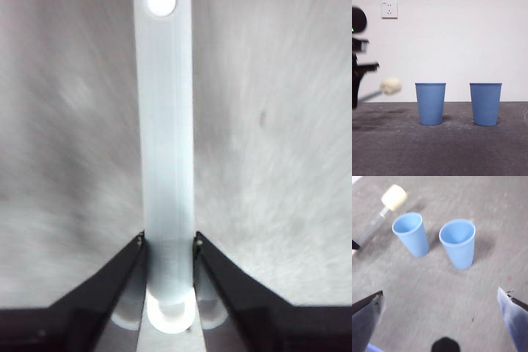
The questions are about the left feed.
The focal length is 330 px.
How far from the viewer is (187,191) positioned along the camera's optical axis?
0.374ft

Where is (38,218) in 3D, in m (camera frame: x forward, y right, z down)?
(0.183, -0.076, 0.023)

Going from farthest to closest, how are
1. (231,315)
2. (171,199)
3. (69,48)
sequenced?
(69,48)
(171,199)
(231,315)

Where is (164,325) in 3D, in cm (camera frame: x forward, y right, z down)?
(12.4, -0.5, 5.5)

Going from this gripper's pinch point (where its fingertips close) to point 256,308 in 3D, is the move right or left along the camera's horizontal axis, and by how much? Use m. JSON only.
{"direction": "right", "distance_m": 0.019}

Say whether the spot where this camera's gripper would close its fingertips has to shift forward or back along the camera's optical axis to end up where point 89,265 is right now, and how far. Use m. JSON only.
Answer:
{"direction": "forward", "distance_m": 0.053}

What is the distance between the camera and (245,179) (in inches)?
7.52

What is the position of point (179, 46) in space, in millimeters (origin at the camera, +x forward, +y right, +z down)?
(105, 1, -41)

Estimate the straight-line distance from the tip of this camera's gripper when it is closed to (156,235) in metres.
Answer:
0.019

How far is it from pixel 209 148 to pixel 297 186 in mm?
55

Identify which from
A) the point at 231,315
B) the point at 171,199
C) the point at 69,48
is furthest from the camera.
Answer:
the point at 69,48

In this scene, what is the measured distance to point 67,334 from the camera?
0.179ft

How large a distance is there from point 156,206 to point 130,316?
0.035 meters

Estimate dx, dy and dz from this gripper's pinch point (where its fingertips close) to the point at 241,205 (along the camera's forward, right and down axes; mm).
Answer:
(59, 40, -10)

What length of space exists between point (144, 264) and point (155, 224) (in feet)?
0.052

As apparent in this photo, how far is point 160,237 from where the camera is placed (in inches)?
4.55

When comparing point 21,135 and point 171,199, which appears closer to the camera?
point 171,199

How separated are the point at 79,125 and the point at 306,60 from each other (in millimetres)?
133

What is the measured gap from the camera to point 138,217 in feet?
0.614

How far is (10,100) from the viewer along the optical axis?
181 millimetres

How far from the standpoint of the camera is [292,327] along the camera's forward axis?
2.11 inches

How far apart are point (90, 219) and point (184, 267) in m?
0.084

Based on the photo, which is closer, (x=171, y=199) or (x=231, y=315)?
(x=231, y=315)

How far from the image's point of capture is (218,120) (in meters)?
0.189

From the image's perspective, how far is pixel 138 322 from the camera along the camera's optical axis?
4.45 inches

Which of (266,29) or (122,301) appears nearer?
(122,301)

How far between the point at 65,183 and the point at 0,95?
59mm
